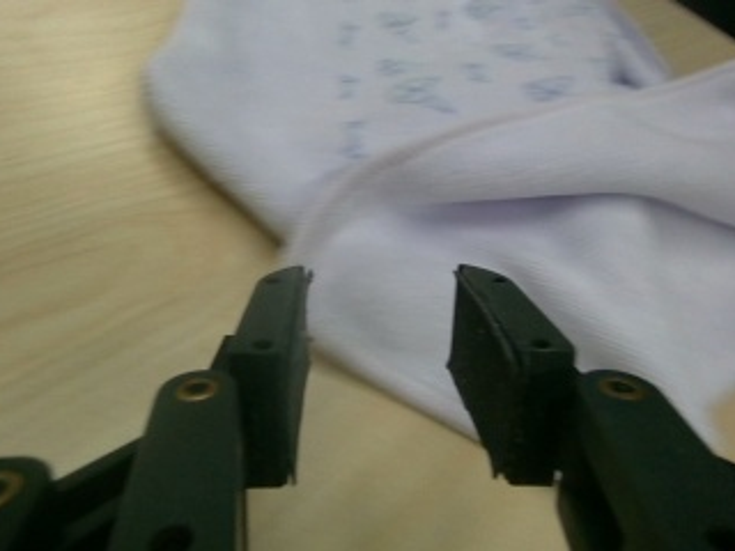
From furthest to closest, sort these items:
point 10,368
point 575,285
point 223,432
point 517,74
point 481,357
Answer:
point 517,74, point 575,285, point 10,368, point 481,357, point 223,432

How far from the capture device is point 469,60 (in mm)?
310

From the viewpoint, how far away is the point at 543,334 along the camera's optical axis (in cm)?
7.9

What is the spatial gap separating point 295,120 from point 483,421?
0.175m

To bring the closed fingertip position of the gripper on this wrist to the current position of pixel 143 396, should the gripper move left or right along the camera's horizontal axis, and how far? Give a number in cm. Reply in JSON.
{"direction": "left", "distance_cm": 6.5}

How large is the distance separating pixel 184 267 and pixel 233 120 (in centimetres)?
7.7

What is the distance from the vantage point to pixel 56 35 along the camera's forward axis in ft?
0.671

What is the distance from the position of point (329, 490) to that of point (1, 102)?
0.181 meters

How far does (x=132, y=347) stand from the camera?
0.468ft

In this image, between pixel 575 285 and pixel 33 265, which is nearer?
pixel 33 265

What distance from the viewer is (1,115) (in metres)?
0.172

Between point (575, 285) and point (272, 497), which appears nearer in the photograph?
point (272, 497)

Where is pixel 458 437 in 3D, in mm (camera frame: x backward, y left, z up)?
(-165, -29, -53)

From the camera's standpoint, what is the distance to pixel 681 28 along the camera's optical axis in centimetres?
49.6

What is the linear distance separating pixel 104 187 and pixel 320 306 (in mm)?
88

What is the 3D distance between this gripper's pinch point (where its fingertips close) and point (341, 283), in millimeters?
62

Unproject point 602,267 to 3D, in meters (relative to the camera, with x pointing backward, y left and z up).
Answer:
(-0.202, -0.092, 0.003)

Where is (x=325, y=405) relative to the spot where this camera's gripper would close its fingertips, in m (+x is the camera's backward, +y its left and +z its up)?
(-0.043, 0.015, -0.033)

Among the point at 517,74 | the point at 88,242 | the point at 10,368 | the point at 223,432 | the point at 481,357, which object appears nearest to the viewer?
the point at 223,432

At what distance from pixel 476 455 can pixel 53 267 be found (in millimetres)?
146

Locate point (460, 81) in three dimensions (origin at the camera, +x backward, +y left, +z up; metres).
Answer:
(-0.291, -0.053, 0.112)

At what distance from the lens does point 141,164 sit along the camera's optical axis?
7.17 inches

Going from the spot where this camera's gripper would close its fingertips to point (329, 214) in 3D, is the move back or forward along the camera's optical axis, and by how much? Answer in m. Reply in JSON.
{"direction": "forward", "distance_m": 0.060}

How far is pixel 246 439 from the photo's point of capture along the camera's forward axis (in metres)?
0.073

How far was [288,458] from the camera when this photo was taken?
0.245 feet

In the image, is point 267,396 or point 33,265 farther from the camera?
point 33,265

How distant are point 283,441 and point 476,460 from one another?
106mm
